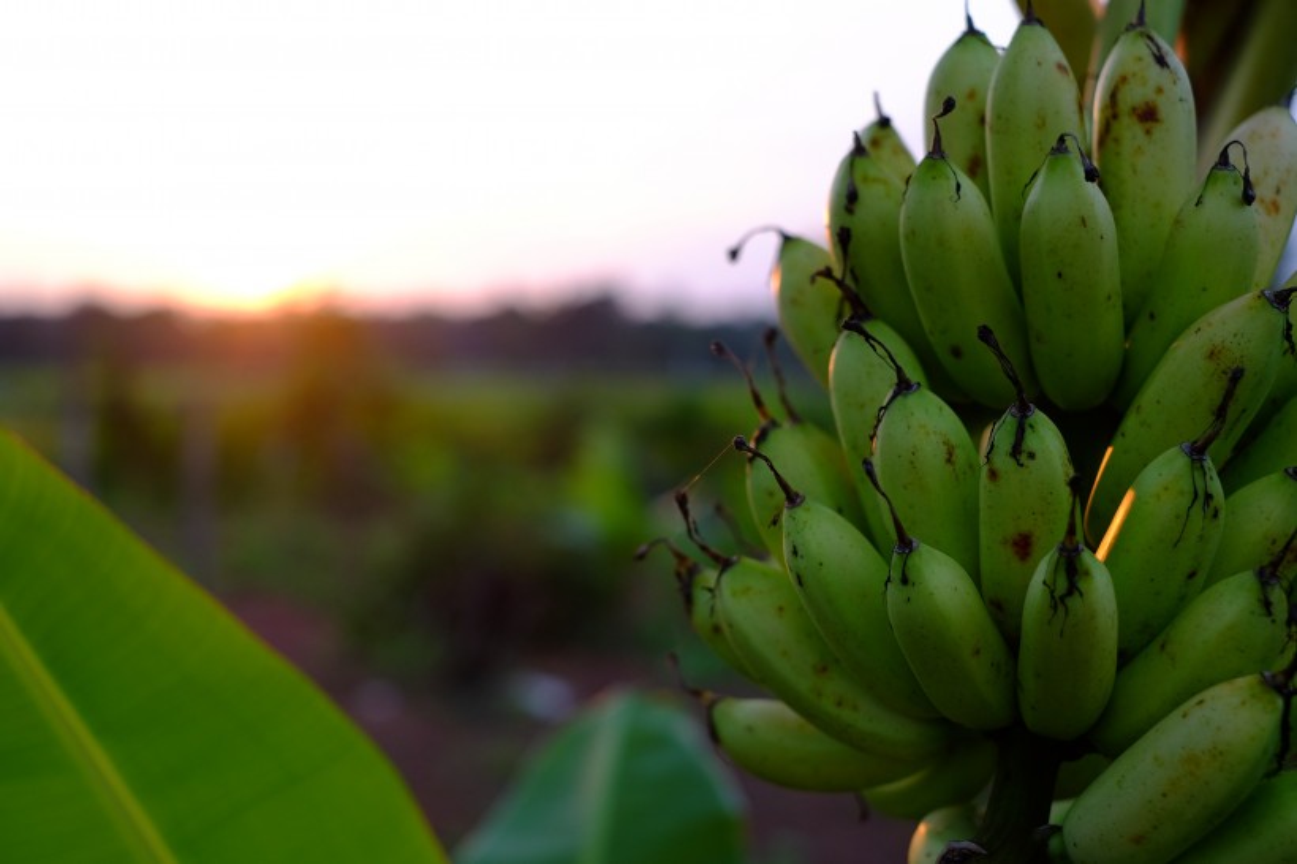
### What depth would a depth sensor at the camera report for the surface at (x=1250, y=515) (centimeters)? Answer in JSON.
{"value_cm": 68.2}

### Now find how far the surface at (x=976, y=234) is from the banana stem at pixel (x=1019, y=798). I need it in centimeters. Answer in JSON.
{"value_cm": 22.2}

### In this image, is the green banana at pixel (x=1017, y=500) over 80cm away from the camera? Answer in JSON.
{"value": false}

